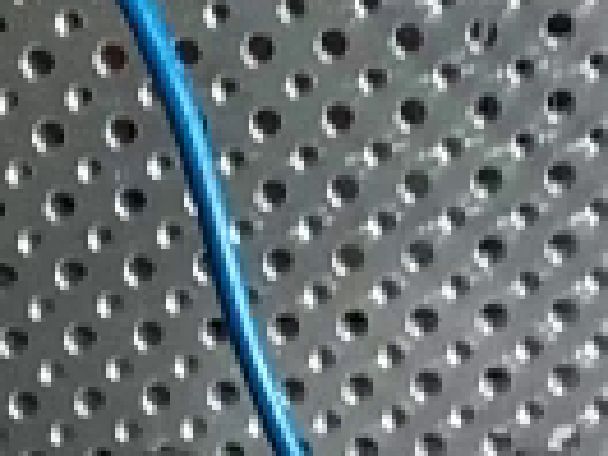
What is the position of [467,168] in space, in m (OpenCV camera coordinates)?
(0.045, -0.016, 0.381)

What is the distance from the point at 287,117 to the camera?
14.97 inches

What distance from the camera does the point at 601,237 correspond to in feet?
1.260

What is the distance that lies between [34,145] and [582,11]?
0.153m

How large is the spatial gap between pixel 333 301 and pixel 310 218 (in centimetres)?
2.5

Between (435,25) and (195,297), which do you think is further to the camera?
(195,297)

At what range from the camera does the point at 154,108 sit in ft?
1.254

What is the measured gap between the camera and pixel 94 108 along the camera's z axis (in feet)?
1.258

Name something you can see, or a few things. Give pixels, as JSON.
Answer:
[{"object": "thin blue cable", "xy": [181, 122]}]

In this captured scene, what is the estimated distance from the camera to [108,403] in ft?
1.345

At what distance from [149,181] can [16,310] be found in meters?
0.056

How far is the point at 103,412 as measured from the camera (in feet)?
1.349

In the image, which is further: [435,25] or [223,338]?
[223,338]

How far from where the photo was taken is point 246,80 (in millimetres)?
378

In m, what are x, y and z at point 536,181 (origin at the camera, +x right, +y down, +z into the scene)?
(0.064, -0.013, 0.381)

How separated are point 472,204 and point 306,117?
0.052m

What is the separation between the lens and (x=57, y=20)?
1.240 feet
